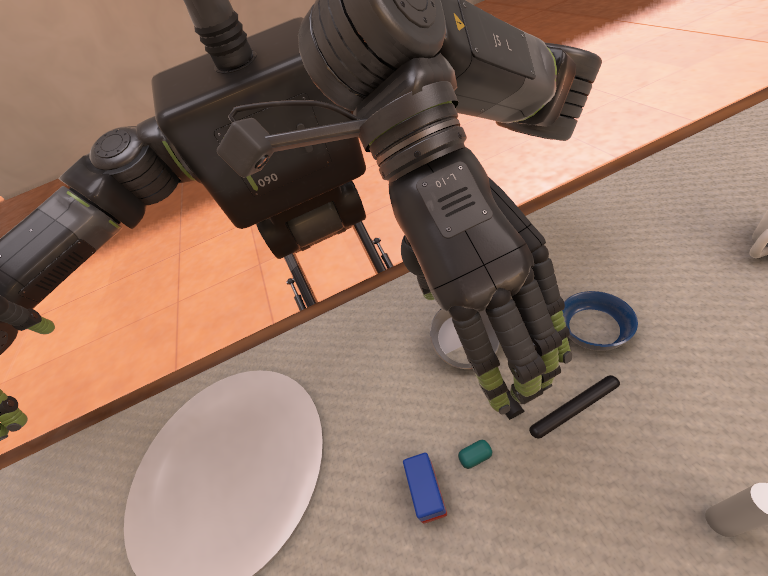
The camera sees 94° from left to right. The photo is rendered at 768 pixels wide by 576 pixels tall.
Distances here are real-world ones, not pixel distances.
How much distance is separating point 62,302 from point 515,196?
113.74 inches

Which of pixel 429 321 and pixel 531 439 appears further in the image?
pixel 429 321

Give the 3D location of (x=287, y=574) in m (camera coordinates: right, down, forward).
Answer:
(-0.105, 0.311, 0.393)

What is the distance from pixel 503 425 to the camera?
43.8cm

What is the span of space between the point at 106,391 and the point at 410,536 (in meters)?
1.93

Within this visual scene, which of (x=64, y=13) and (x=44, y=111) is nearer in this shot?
(x=64, y=13)

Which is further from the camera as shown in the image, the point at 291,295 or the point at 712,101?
the point at 712,101

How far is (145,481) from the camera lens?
498mm

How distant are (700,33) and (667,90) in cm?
89.8

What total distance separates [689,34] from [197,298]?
3854 millimetres

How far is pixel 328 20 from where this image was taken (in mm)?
202

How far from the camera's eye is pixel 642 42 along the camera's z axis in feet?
9.02

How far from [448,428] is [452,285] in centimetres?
30.3

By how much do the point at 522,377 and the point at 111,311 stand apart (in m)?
2.59

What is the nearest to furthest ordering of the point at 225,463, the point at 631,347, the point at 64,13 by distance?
the point at 631,347 < the point at 225,463 < the point at 64,13

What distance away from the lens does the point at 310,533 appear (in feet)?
1.36

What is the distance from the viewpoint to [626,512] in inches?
14.06

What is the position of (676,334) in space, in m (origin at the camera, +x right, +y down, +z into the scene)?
(0.371, 0.059, 0.459)

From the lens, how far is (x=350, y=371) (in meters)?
0.54

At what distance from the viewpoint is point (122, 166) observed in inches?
21.43

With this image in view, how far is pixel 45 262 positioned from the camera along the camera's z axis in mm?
511

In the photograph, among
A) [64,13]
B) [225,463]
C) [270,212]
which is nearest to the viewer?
[225,463]

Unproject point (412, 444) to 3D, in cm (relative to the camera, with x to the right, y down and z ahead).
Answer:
(3.5, 19.5, 45.0)
